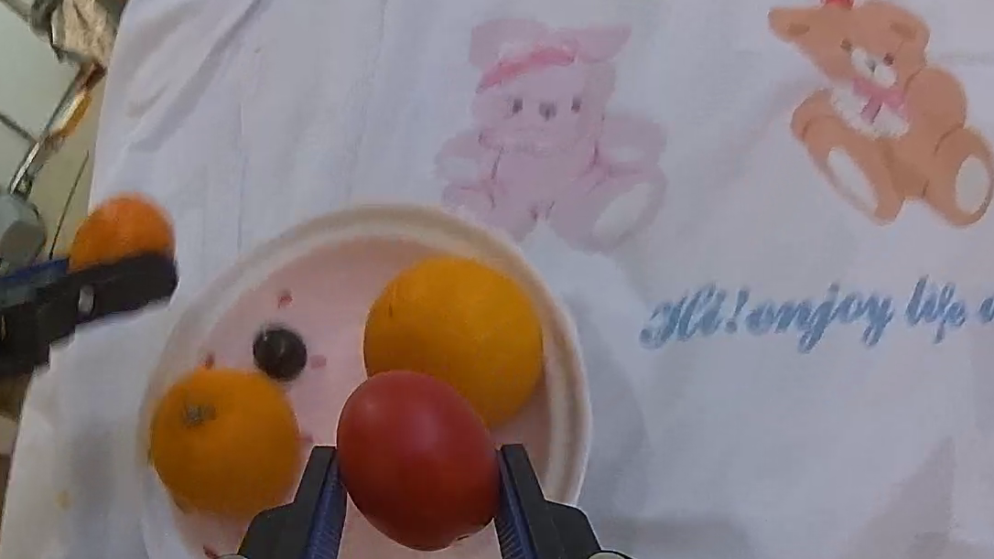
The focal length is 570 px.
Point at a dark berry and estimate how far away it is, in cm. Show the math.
Location: (279, 349)
Opposite edges: (253, 340), (305, 366)
Span in pixels = √((305 − 253)² + (366 − 340)²) = 58 px
Actual span ≈ 2.7 cm
Depth = focal length × actual span ÷ span in pixels = 570 × 2.7 ÷ 58 = 26.5 cm
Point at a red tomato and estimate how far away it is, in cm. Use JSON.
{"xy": [419, 459], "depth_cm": 10.3}
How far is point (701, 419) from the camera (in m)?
0.167
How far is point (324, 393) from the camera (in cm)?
24.2
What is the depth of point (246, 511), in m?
0.210
